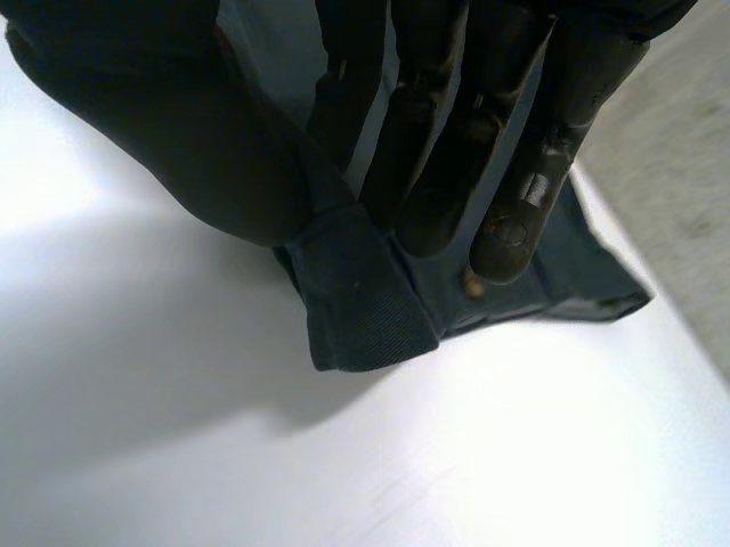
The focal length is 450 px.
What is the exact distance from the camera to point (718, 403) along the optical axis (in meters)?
0.469

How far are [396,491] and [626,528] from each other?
174mm

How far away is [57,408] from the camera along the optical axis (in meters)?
0.117

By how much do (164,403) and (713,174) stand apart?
0.637 meters

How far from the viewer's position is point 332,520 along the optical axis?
0.481ft

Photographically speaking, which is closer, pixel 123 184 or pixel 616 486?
pixel 123 184

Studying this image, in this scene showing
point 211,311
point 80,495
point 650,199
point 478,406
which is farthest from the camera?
point 650,199

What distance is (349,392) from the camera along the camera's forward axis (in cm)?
17.6

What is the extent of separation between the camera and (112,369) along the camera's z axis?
0.129 metres

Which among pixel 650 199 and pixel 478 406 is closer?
pixel 478 406

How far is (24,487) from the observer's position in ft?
0.348

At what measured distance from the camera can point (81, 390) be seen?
0.122 metres

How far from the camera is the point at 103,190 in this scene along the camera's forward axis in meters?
0.155

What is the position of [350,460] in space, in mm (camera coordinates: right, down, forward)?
(-4, 69, 162)

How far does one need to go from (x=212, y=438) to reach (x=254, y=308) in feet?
0.162

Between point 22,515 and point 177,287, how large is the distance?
2.88 inches

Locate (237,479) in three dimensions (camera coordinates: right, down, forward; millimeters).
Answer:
(-37, 63, 135)
